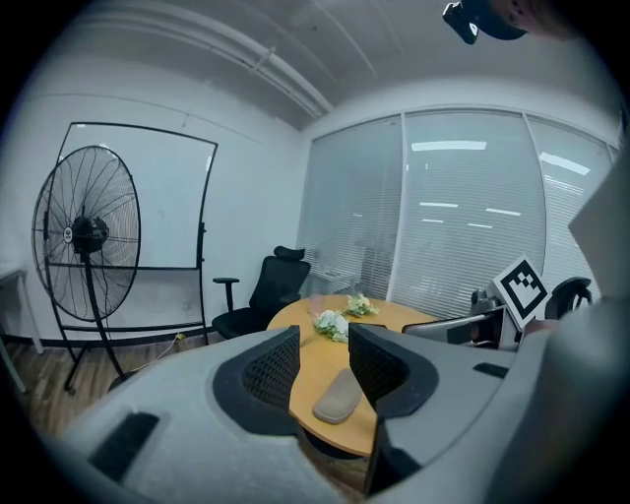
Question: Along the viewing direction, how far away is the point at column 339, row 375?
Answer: 32 centimetres

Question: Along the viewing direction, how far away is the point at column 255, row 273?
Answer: 154 centimetres

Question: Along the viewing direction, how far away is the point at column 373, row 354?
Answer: 7 centimetres

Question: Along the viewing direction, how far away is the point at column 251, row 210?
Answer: 143 centimetres

